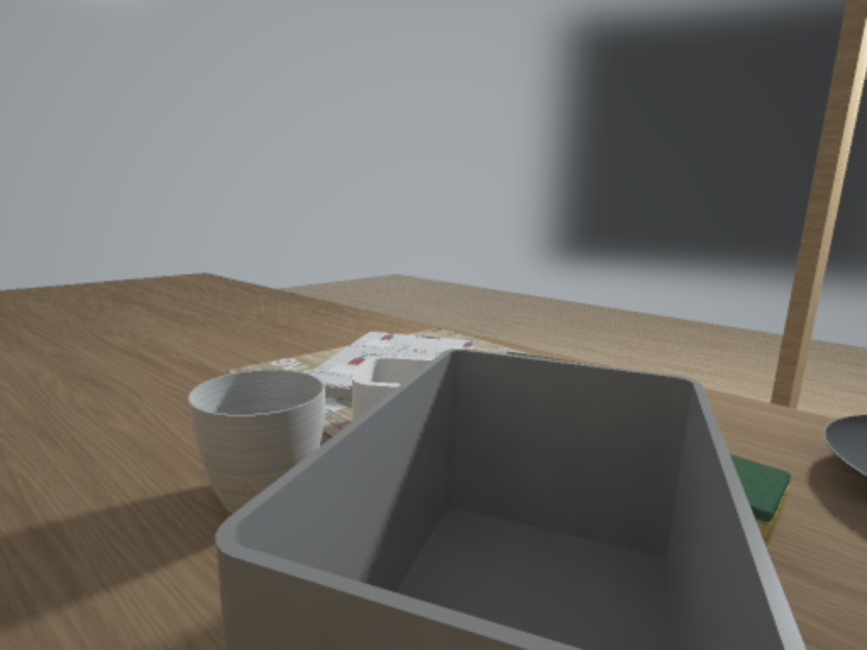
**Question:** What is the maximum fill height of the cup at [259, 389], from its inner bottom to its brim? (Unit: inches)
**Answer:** 2.5

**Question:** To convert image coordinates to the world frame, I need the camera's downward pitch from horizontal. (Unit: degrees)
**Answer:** 14

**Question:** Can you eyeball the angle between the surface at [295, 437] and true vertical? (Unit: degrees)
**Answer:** 5

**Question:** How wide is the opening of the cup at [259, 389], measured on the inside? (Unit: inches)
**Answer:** 2.8

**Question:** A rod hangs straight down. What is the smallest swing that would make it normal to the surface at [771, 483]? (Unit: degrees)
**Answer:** 0

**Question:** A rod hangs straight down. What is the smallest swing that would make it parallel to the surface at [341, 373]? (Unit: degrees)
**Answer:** 90

